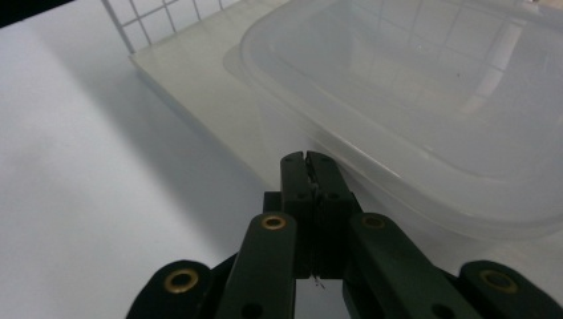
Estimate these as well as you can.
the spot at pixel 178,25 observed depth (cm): 27
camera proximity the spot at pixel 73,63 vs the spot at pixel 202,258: spot at pixel 202,258
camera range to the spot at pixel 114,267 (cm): 15
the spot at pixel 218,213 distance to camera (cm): 16
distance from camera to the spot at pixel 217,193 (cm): 17
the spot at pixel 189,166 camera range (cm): 18
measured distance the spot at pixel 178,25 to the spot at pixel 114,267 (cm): 22
